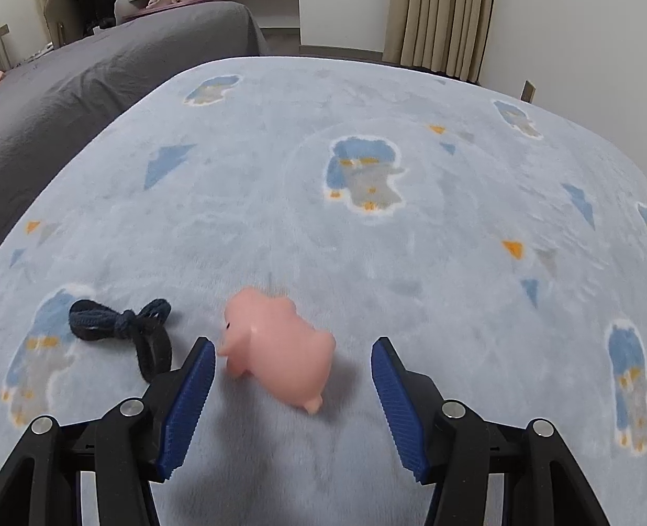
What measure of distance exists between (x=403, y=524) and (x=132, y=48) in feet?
2.728

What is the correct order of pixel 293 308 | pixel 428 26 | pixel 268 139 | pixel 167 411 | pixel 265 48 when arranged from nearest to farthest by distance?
pixel 167 411, pixel 293 308, pixel 268 139, pixel 265 48, pixel 428 26

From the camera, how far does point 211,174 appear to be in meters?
0.205

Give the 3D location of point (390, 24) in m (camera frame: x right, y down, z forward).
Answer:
(0.388, -1.265, 1.345)

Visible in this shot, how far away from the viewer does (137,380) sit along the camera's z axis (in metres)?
0.118

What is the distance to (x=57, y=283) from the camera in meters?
0.145

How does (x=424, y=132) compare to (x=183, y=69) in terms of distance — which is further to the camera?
(x=183, y=69)

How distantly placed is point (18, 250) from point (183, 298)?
0.161 meters

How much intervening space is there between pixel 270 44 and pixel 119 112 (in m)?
1.764

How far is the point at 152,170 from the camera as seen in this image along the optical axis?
0.686 ft

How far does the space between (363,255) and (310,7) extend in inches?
76.80

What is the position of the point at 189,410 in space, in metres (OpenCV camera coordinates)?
(-0.039, 0.043, 0.081)

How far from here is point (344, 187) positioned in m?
0.198

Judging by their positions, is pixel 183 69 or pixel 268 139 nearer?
pixel 268 139

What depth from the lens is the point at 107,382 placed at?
115 mm

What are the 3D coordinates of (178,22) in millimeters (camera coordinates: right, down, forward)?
(-365, -647, 614)

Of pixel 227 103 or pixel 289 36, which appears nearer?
pixel 227 103

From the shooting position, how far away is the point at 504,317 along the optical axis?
145 millimetres

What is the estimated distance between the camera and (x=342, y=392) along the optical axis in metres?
0.123

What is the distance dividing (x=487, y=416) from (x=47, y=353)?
218 mm

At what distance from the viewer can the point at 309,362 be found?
0.341 feet

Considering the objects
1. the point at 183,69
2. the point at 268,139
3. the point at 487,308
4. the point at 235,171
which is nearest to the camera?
the point at 487,308
